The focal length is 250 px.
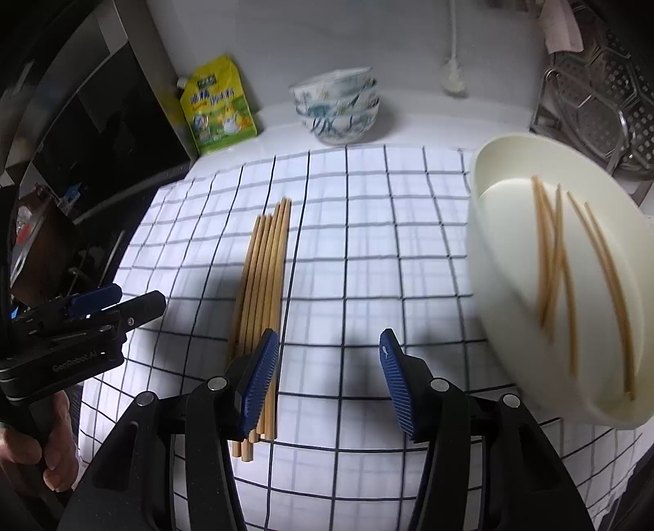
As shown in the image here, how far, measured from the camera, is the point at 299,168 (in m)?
0.28

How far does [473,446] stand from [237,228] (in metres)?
0.30

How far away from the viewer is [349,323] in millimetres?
189

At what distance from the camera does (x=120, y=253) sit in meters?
0.30

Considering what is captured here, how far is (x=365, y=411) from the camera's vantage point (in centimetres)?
15.4

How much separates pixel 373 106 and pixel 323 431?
0.35m

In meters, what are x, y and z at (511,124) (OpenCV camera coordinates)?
(0.352, -0.296, 0.317)

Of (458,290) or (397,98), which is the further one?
(397,98)

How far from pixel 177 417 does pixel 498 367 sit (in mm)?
199

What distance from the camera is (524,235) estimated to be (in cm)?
17.3

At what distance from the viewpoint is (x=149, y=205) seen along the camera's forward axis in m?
0.35

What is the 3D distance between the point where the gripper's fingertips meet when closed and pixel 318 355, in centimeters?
5.6

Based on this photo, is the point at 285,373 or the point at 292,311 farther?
the point at 292,311

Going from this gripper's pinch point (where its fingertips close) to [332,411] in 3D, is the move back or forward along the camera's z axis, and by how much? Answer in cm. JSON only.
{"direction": "forward", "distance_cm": 2.8}

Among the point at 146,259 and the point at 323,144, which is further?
the point at 323,144

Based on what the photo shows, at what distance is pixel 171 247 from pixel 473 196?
1.052 feet

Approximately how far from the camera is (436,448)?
0.161ft

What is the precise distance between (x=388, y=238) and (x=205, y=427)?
8.09 inches

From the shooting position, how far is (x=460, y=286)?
188 millimetres

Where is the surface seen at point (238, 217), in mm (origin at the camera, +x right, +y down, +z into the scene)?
(-104, -71, 272)

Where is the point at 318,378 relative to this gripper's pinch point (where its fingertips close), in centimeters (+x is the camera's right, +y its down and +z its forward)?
(-0.8, 3.6, 4.2)

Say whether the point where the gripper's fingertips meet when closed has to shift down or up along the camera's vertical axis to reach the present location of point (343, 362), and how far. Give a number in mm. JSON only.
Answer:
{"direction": "down", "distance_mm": 24}

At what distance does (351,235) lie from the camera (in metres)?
0.23

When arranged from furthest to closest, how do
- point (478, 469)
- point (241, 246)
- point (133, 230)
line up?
point (133, 230) → point (241, 246) → point (478, 469)

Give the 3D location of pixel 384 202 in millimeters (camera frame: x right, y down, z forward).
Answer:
(58, -78, 246)

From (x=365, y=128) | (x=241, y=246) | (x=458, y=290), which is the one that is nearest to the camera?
(x=458, y=290)

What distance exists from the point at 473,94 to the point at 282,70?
33.2cm
